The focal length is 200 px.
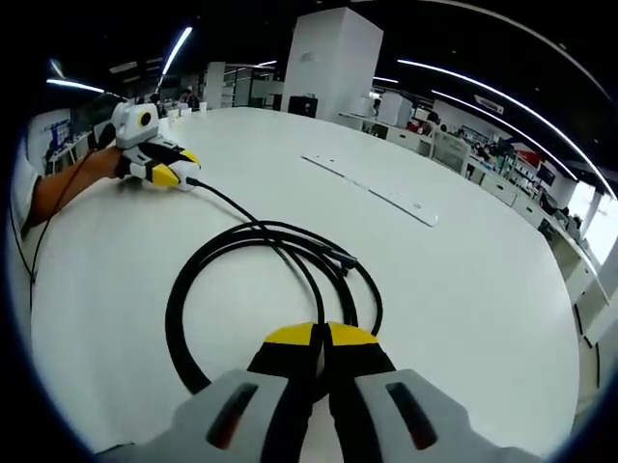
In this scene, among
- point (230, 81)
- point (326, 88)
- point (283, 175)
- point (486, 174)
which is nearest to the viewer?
point (283, 175)

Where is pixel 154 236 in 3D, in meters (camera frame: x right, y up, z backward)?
(-0.185, -0.001, -0.173)

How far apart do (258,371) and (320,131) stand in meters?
0.839

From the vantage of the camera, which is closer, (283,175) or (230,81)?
(283,175)

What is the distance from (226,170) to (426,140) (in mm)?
2142

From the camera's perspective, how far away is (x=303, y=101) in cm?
243.0

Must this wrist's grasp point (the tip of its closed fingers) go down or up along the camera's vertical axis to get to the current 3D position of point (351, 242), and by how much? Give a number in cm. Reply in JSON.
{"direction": "up", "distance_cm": 4.8}

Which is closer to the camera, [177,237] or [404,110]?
[177,237]

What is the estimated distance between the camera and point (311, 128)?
792 millimetres

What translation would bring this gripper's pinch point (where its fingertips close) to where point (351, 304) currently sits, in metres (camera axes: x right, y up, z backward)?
(0.014, 0.002, -0.024)

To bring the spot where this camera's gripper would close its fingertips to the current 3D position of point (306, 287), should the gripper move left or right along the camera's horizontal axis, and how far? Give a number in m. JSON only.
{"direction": "left", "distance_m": 0.023}

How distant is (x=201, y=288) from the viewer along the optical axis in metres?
0.142

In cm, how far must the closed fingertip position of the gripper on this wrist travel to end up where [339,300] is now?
3.2

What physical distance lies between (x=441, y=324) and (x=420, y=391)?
0.133m

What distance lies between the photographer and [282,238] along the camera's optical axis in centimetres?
19.8

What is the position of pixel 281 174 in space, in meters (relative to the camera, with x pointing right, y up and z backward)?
(-0.067, 0.108, -0.339)

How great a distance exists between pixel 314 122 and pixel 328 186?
2.850ft

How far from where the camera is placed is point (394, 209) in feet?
0.993

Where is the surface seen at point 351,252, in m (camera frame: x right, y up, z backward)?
(0.032, -0.017, -0.209)

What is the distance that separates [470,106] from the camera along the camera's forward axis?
12.744 feet

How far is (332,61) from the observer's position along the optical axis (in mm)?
2107

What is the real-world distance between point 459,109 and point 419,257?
6.930 m

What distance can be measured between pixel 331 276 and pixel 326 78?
314.8cm

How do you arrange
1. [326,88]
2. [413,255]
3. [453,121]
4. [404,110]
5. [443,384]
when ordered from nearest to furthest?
[443,384]
[413,255]
[404,110]
[326,88]
[453,121]

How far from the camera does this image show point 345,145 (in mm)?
611

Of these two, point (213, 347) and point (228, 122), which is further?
point (228, 122)

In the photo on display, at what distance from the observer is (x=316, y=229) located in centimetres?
23.0
